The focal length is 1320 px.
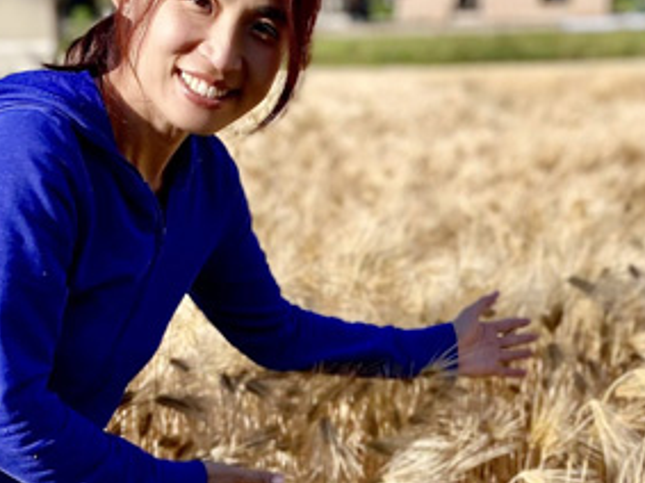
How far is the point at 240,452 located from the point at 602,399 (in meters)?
0.81

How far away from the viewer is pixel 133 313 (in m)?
1.93

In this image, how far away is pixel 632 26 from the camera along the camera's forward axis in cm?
5066

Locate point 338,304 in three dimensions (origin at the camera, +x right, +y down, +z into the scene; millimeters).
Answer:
(41, 158, 3359)

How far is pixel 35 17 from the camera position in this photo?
54.5m

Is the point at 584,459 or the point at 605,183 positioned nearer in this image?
the point at 584,459

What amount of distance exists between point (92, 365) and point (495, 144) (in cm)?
762

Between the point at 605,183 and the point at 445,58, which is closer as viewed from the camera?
the point at 605,183

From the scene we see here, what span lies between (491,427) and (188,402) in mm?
669

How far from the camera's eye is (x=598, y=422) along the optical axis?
2721mm

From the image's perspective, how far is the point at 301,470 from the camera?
8.90 feet

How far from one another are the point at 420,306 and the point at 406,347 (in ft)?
3.23

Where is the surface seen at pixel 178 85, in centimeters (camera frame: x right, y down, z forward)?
(-20, -21, 183)

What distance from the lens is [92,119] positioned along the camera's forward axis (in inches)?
69.8

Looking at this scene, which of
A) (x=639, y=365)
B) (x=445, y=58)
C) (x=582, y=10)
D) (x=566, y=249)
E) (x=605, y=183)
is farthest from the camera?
(x=582, y=10)

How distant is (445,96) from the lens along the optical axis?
59.8 ft

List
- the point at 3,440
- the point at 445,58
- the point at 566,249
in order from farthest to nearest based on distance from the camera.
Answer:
1. the point at 445,58
2. the point at 566,249
3. the point at 3,440

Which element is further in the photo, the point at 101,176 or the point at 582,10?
the point at 582,10

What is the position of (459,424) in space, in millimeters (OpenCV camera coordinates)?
(288, 386, 2795)

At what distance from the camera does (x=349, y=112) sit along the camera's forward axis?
13.2 m

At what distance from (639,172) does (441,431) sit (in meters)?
5.00

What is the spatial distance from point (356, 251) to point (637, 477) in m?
1.29

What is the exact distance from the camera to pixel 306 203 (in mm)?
5835
